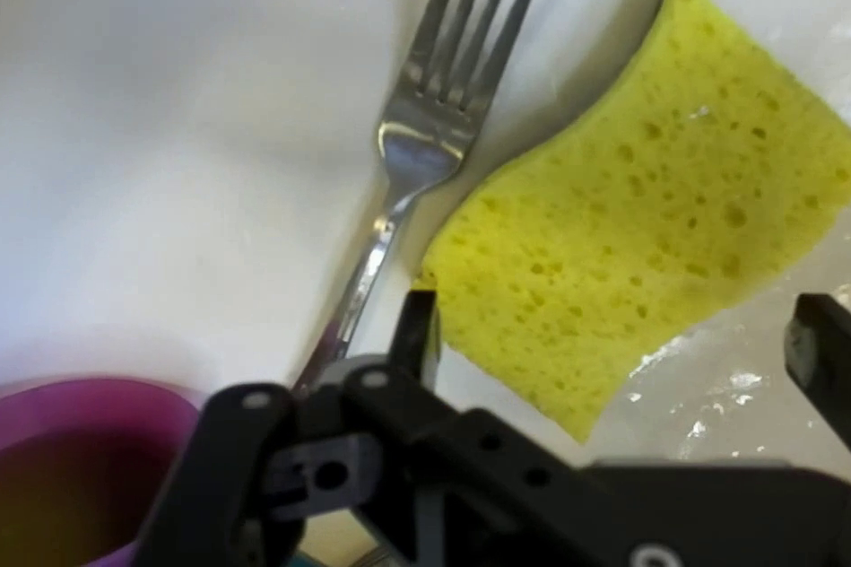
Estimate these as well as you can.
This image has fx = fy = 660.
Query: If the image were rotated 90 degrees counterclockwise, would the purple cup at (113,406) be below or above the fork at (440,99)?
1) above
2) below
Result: 2) below
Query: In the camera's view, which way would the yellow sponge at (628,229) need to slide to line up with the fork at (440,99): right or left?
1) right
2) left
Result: 2) left
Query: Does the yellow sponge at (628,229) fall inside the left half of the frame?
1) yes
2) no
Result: 2) no
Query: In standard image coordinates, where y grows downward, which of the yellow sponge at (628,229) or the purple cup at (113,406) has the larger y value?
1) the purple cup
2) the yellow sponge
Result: 1) the purple cup
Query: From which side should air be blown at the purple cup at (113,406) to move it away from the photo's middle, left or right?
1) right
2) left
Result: 1) right
